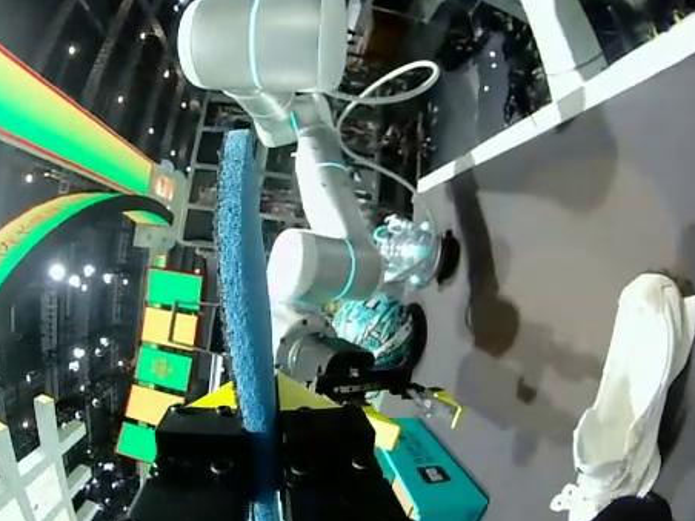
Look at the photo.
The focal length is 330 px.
[request] How far is pixel 462,85 from me, looking through this camera? Reply in plain English.
[reply] The estimated depth of pixel 462,85 from the camera is 6.8 ft.
[request] From the camera, how far is pixel 49,71? Reply in plain English.
[reply] Pixel 49,71 sits 8.9 ft from the camera.
[request] how far is it pixel 156,39 to pixel 462,85
Reply in plain English.
[reply] The straight-line distance between pixel 156,39 and pixel 462,85 is 21.7 ft.
[request] Estimate the distance from the camera to pixel 156,39. Reply in plain English.
[reply] The camera is separated from pixel 156,39 by 16.1 ft.
[request] Estimate the real-world distance between pixel 491,369 and pixel 137,280. Reply in plain English.
[reply] The 3D distance between pixel 491,369 and pixel 137,280 comes to 24.2 ft.
[request] How far does pixel 468,83 lie from the point of view of this shot? Reply in plain English.
[reply] From the lens, pixel 468,83 is about 6.4 ft away.
[request] Camera distance of pixel 491,369? Reply in plain English.
[reply] Measured from the camera, pixel 491,369 is 1.8 ft away.
[request] Which of pixel 137,280 and pixel 494,446 is at the greater distance from the camera? Reply in plain English.
[reply] Of pixel 137,280 and pixel 494,446, the one farther from the camera is pixel 137,280.
